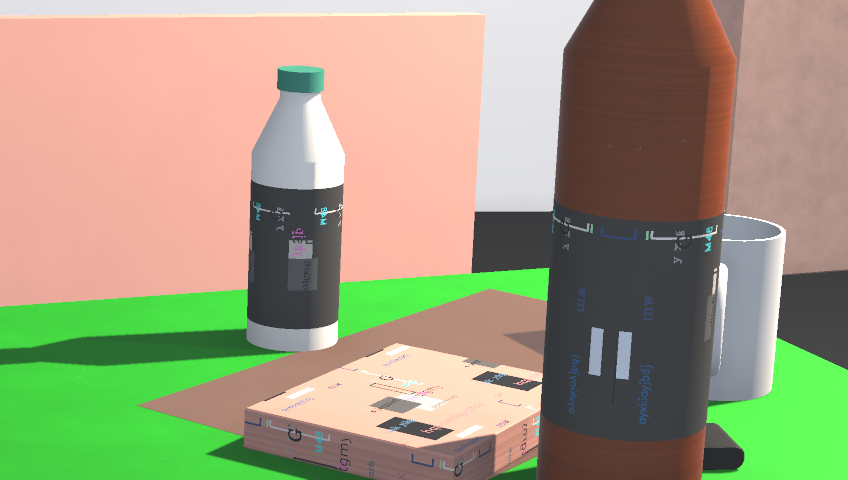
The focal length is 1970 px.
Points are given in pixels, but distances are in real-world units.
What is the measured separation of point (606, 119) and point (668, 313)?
103 millimetres

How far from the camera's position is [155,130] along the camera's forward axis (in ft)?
5.384

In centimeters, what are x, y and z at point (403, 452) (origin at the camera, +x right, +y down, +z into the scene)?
(-1.1, 11.1, 103.0)

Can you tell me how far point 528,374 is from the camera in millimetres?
1164

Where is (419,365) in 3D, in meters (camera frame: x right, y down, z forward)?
(-0.003, 0.075, 1.171)

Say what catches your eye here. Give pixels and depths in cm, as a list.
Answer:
- bottle [295, 220]: 124.9 cm

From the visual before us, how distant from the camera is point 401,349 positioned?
1203 millimetres

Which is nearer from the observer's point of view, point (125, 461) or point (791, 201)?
point (125, 461)

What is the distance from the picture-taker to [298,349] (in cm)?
126.9

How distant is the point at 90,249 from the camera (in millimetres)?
1640

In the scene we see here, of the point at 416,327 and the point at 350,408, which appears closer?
the point at 350,408

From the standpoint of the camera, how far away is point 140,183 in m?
1.646

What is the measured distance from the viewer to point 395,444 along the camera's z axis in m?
1.032

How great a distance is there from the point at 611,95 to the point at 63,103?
0.743 m

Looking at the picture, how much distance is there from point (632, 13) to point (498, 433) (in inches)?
9.52

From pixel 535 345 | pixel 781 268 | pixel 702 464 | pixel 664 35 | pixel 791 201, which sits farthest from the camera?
pixel 791 201

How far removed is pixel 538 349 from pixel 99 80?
0.504 metres

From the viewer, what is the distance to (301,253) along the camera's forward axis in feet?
4.115
